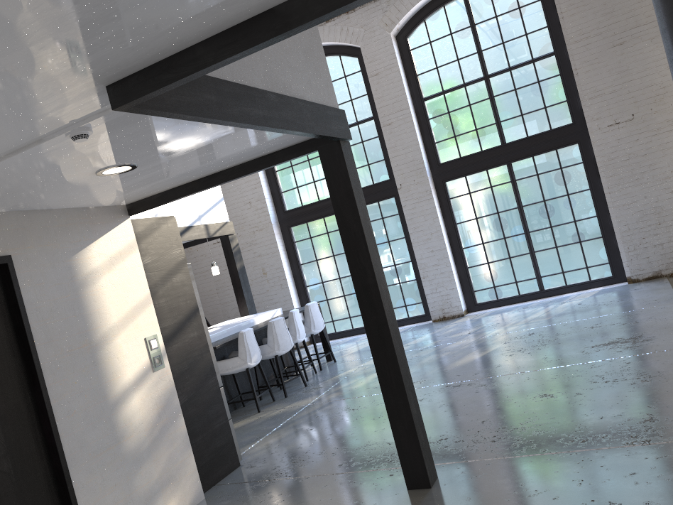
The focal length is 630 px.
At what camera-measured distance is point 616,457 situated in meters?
3.59

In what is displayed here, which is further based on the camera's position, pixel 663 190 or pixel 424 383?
pixel 663 190

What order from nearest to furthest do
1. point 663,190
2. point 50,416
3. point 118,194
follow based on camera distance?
point 50,416 → point 118,194 → point 663,190

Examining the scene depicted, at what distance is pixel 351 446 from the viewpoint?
16.6 feet

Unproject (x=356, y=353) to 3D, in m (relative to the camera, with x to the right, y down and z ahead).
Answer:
(0.30, 1.51, 9.39)

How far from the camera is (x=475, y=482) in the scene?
3.75m

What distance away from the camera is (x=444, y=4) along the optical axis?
1010cm

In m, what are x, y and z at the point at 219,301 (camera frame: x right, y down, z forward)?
(-2.25, 0.95, 12.13)

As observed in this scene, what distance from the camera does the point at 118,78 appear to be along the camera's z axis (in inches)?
82.5

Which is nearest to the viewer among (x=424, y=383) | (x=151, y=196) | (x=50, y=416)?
(x=50, y=416)

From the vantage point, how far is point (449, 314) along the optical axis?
10.3 m

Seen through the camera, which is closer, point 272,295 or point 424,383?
point 424,383

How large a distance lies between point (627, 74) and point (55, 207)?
314 inches

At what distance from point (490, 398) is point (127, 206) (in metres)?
3.35

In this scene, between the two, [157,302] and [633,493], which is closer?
[633,493]

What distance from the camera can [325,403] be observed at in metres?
6.72

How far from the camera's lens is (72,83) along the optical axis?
203 cm

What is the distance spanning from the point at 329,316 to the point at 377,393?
5.06m

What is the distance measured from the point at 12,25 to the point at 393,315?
9.27 feet

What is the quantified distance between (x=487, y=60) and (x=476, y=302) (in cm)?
388

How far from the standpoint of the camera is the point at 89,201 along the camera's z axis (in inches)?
164

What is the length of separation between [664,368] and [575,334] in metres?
1.96

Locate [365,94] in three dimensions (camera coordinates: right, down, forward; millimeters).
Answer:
(494, -2720, 10848)
